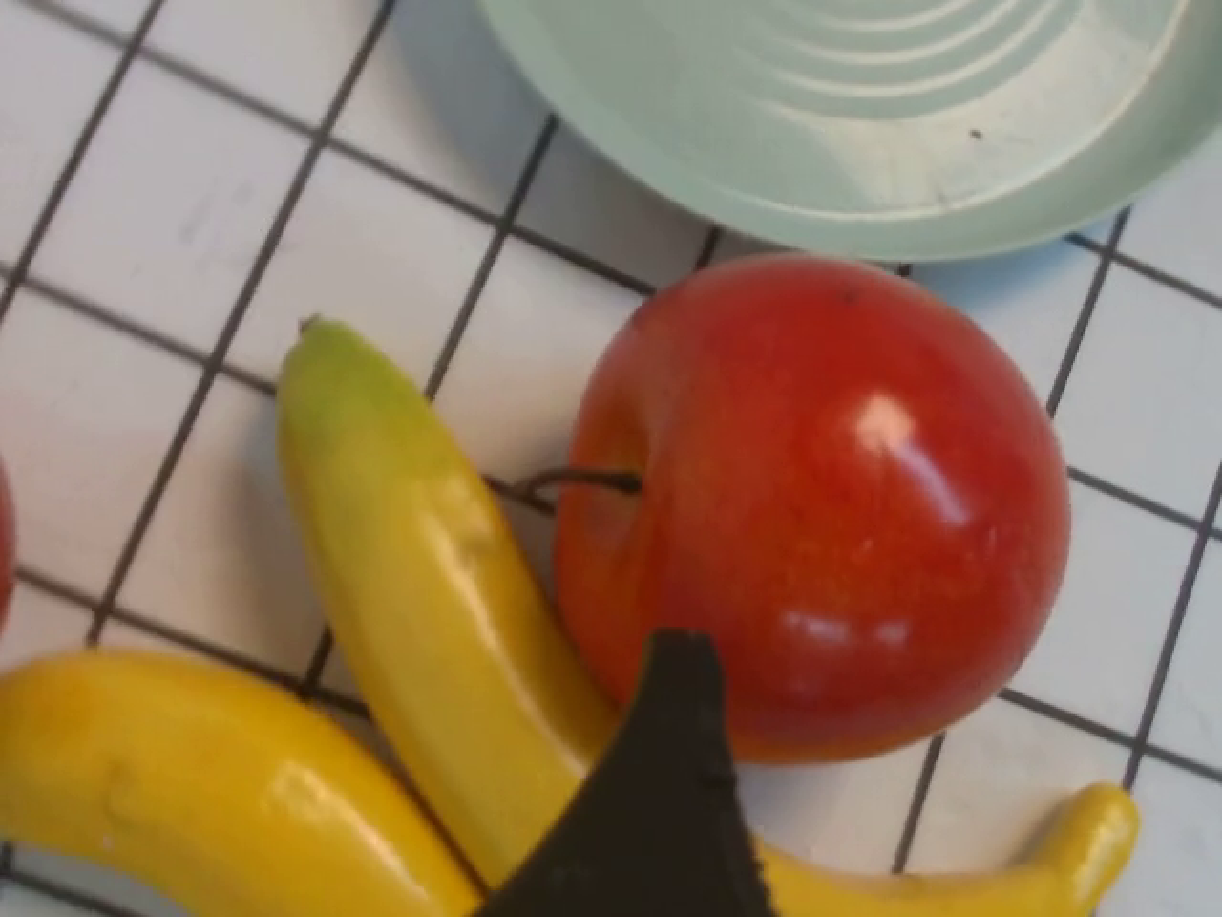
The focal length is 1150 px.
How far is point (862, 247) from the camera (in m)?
0.24
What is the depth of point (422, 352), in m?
0.24
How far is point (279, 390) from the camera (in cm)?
21.4
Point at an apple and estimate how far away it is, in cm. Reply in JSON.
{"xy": [850, 507], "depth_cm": 16.3}
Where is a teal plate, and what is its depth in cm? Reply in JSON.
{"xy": [860, 128], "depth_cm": 24.7}
